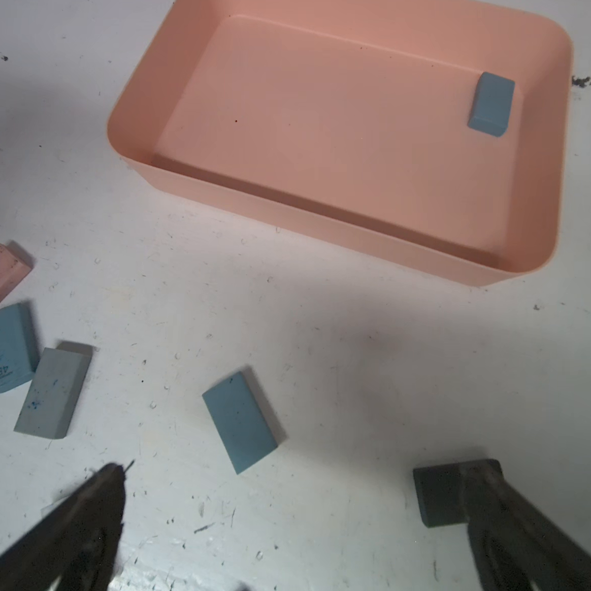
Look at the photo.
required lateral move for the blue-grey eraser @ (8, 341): left
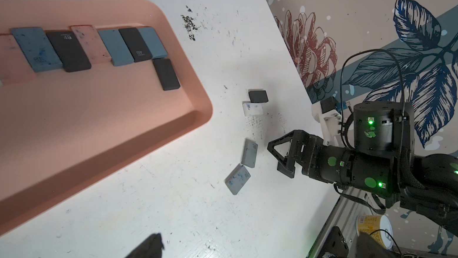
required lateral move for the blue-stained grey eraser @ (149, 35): left
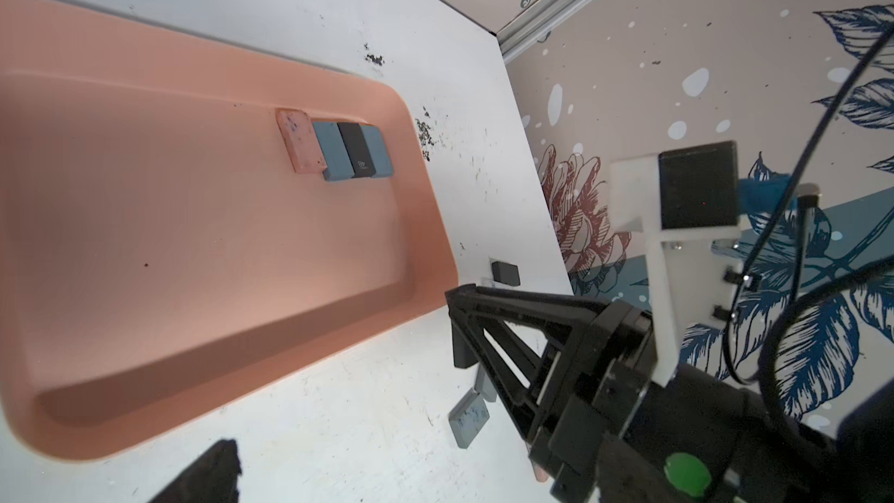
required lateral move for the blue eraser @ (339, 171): left
